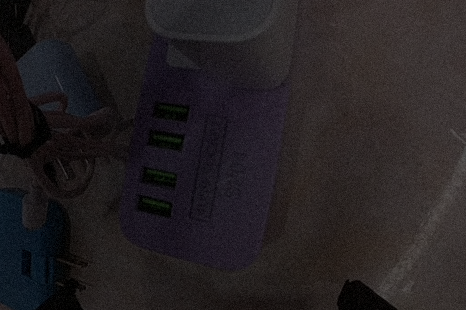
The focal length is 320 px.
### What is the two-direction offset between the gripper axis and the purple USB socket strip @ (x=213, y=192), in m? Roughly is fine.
right by 0.00 meters, up by 0.03 meters

